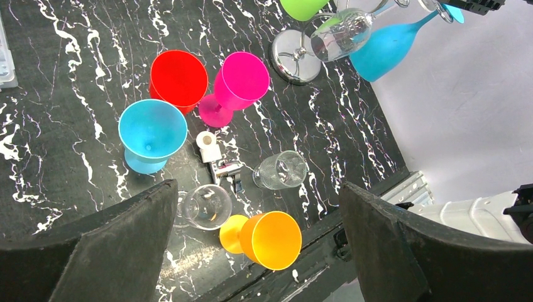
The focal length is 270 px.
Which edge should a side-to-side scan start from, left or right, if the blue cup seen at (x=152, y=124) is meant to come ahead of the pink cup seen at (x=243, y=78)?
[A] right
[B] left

B

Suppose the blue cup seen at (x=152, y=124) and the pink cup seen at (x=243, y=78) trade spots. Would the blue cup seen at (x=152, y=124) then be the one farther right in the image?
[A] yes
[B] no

A

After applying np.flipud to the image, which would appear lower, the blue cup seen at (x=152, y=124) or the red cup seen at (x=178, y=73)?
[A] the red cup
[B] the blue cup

A

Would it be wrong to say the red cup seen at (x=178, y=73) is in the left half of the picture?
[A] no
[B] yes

A

